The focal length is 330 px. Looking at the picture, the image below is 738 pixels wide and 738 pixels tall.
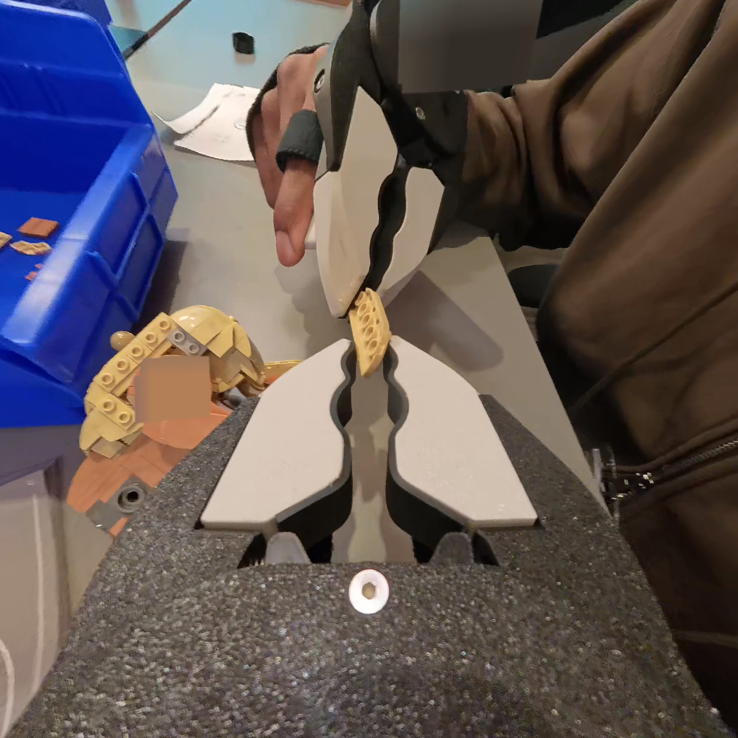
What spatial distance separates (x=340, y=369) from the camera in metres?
0.107

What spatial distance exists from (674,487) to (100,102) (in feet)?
1.425

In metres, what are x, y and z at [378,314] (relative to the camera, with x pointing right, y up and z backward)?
(0.003, 0.021, -0.126)

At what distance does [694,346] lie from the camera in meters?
0.190

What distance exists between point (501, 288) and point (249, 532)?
1.005 ft

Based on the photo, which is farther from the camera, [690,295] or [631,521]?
[631,521]

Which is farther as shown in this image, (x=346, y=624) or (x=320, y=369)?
(x=320, y=369)

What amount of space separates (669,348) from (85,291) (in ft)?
1.065

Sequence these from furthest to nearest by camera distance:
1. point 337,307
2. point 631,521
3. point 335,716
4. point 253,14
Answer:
1. point 253,14
2. point 631,521
3. point 337,307
4. point 335,716

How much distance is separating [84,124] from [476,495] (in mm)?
330

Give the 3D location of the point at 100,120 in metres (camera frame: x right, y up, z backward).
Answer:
(-0.183, 0.170, -0.226)

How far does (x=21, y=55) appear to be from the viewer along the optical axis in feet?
0.650

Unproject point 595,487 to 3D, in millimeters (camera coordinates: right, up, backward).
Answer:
(143, -75, -209)

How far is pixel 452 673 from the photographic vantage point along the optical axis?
42 mm

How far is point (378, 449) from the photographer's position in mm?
205

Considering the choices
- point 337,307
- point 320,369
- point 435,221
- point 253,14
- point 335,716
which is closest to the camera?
point 335,716

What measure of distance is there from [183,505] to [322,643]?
3.9 centimetres

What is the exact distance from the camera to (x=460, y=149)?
0.178m

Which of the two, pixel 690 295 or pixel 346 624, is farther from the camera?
pixel 690 295

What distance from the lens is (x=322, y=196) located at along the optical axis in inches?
5.30

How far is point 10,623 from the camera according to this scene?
138 millimetres

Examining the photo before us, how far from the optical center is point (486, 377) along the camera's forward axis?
24.8cm

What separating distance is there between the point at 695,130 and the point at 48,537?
1.365 feet
